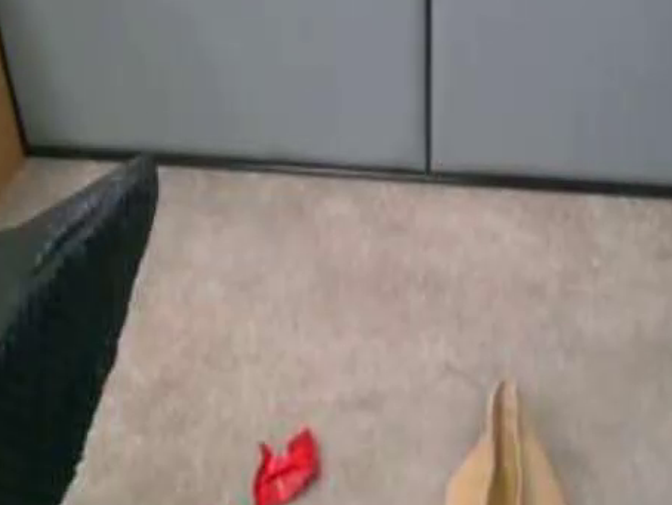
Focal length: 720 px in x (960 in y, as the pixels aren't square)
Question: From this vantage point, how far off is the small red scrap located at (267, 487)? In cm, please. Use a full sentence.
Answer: In camera coordinates, the small red scrap located at (267, 487) has a depth of 61.3cm.

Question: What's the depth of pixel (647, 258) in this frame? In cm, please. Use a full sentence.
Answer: From the viewpoint of this photo, pixel (647, 258) is 78.5cm away.

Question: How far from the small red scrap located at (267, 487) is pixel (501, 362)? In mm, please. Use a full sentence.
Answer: The distance from pixel (501, 362) to the small red scrap located at (267, 487) is 239mm.

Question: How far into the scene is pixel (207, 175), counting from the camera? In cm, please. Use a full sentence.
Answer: The range from the camera to pixel (207, 175) is 93.4cm.

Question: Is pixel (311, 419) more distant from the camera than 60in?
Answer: no

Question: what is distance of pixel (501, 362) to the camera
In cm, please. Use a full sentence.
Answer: From the lens, pixel (501, 362) is about 69.5cm away.

